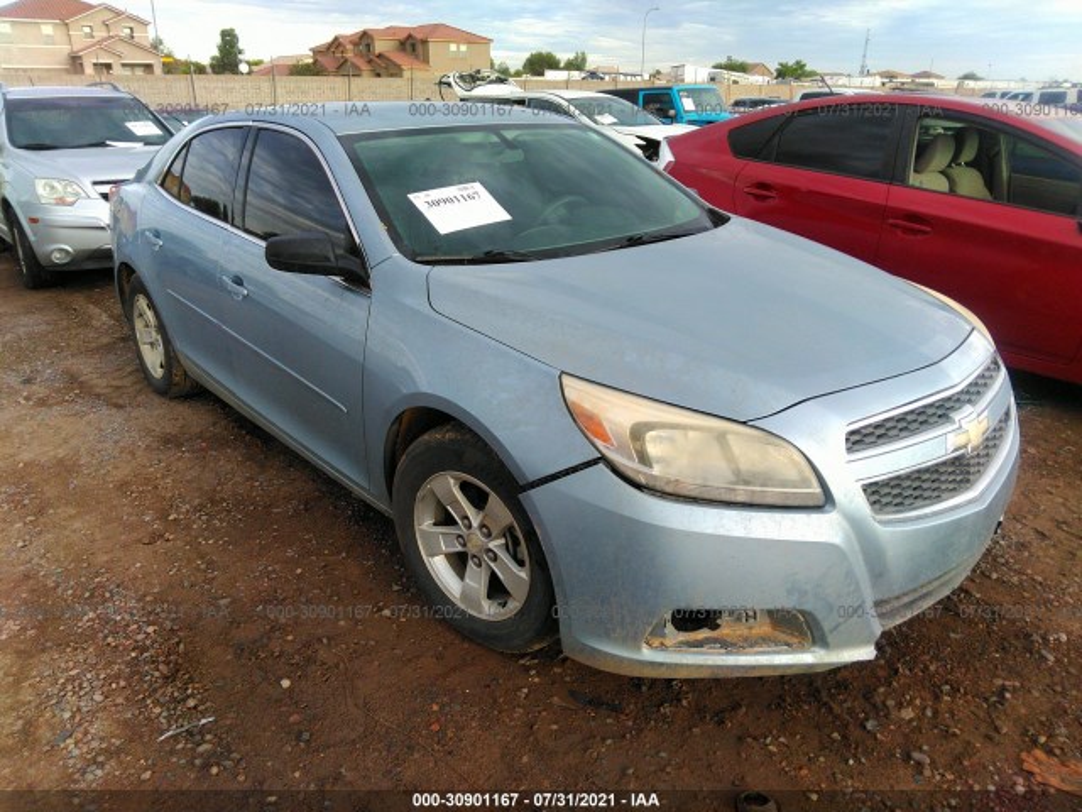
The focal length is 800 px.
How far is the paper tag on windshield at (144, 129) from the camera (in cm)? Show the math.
Edge pixels: (124, 123), (163, 134)
Actual span ~ 39.1 cm
Span in the image = sqrt((163 - 124)**2 + (134 - 123)**2) = 41 px
Distance from the camera = focal length * actual span / span in the image = 800 * 39.1 / 41 = 762.9 cm
